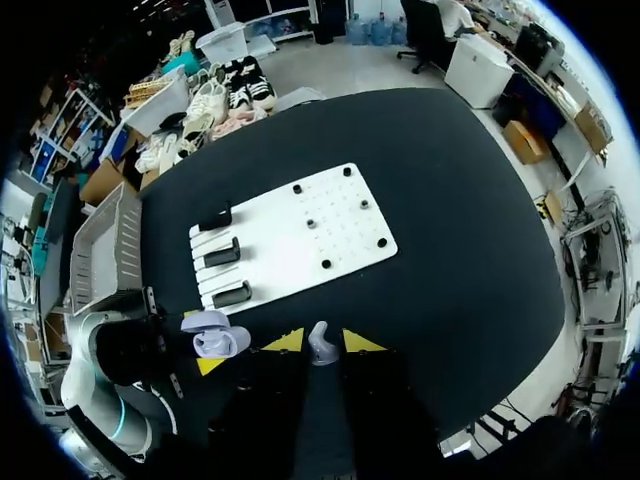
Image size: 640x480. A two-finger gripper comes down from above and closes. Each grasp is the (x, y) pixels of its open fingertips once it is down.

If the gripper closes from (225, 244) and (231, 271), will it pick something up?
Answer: Yes

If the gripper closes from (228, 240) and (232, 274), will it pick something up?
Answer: Yes

